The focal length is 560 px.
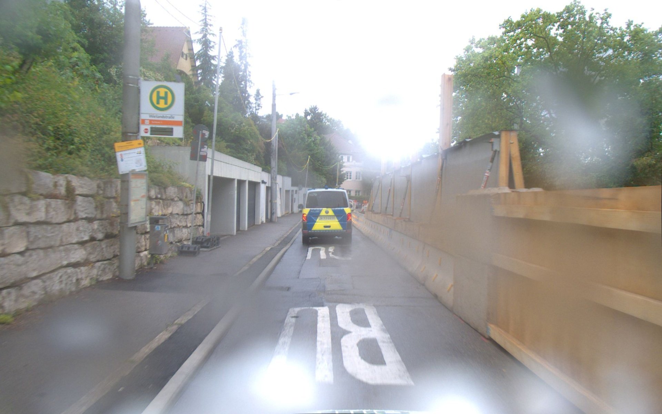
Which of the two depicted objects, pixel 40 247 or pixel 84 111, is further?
pixel 84 111

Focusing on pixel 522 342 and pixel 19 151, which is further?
pixel 19 151

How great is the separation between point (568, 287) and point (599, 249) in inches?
24.1

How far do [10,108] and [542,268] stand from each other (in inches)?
301

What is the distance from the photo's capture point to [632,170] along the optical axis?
71.3ft

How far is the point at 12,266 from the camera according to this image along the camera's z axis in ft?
21.5

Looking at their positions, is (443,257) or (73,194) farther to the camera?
(443,257)

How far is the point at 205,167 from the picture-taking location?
17.0 metres

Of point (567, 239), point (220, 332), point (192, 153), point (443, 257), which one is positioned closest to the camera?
point (567, 239)

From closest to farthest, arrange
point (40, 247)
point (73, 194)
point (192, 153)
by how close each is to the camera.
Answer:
point (40, 247) < point (73, 194) < point (192, 153)

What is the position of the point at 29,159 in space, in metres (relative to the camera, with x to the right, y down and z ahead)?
(-4.19, -0.58, 7.61)

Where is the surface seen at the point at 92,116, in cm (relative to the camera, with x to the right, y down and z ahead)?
(-503, -171, 1146)

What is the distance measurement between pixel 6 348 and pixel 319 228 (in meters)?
14.6

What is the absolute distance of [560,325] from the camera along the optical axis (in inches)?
190

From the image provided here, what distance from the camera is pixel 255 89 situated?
60.5 meters

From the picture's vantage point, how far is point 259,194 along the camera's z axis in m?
31.8

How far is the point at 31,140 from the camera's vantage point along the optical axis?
327 inches

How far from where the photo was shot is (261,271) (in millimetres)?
10844

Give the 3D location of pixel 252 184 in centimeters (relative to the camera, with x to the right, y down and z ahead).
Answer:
(-452, -99, 3005)

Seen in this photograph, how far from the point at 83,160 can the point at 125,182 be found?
1.26 metres

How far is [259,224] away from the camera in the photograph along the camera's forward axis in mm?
30136

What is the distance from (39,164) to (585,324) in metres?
7.57

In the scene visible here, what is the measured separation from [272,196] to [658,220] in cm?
3478
